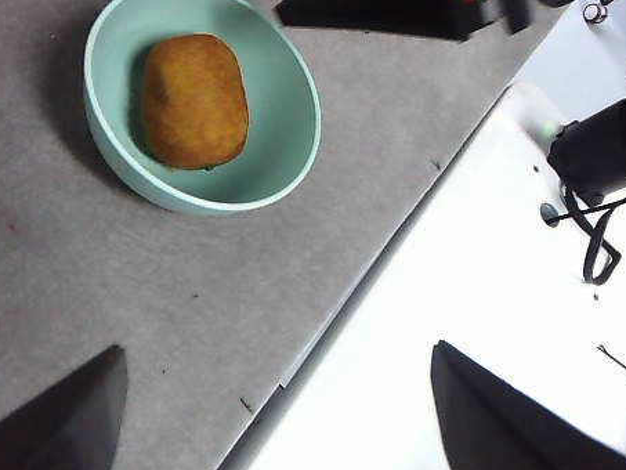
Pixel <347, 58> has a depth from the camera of four hundred twenty-seven millimetres.
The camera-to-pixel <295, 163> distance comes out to three hundred fifteen millimetres.
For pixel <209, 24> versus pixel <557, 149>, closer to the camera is pixel <209, 24>.
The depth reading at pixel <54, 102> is three hundred nine millimetres.
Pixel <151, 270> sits three hundred ten millimetres from the camera.
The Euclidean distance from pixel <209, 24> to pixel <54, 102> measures ninety millimetres.
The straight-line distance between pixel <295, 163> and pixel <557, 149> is two hundred seventy-seven millimetres.
